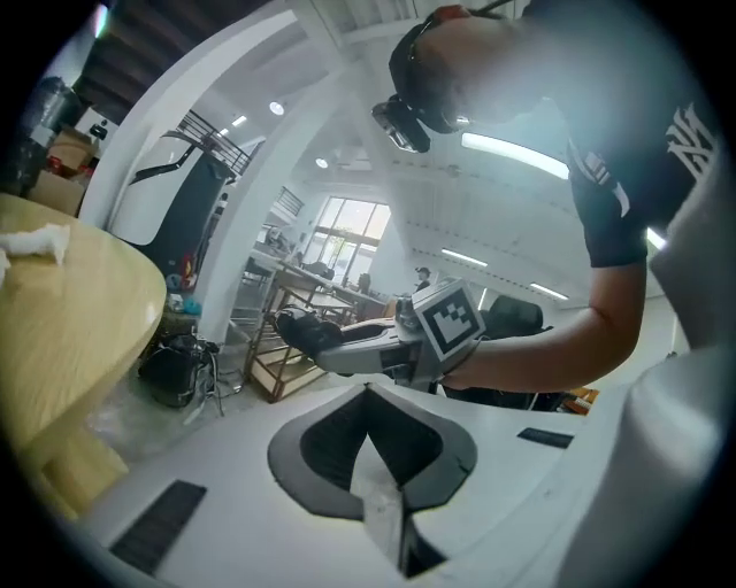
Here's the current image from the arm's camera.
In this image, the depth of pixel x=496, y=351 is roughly 15.9cm.
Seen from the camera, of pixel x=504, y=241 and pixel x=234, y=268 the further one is pixel x=504, y=241.
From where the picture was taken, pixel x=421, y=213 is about 353.9cm away.
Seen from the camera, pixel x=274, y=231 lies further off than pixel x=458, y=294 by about 234.2cm.
